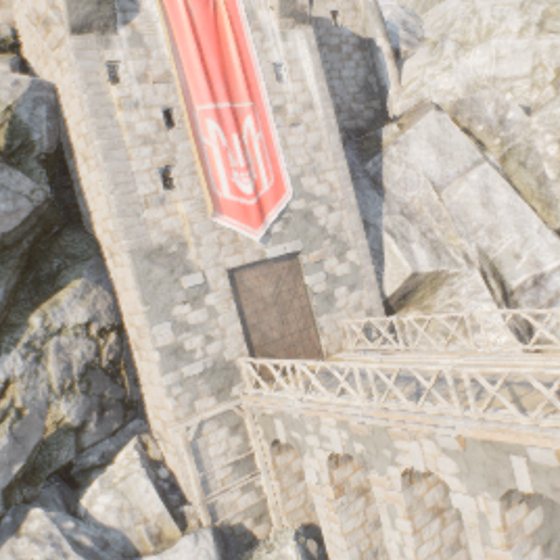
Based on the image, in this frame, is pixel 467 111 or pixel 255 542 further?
pixel 467 111

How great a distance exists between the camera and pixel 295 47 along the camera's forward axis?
2392 cm

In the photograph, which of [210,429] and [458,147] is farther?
[458,147]

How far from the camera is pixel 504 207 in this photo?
26950 mm

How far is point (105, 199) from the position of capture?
20.4m

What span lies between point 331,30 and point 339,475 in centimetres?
1912

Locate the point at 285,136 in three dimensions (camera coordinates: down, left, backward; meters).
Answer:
(-5.08, -0.25, -23.37)

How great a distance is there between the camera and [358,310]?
24537 millimetres

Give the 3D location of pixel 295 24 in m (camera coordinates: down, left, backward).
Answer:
(-9.33, -0.63, -23.90)

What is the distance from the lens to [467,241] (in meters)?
26.6

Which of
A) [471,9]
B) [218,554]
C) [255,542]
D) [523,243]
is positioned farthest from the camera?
[471,9]

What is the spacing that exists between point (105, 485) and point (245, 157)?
11.0 meters

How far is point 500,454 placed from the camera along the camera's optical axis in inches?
528

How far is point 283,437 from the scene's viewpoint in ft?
66.7

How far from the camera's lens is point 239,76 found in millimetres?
22381

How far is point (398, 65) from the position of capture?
30.7 metres

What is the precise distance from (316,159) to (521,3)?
15551mm

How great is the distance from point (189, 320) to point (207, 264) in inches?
74.3

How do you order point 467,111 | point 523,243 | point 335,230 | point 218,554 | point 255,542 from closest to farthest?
1. point 218,554
2. point 255,542
3. point 335,230
4. point 523,243
5. point 467,111

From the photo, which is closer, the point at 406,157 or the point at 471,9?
the point at 406,157

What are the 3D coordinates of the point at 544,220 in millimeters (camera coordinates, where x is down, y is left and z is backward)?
(-2515, -11037, -26919)

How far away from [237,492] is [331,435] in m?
4.84

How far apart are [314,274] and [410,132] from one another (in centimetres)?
900
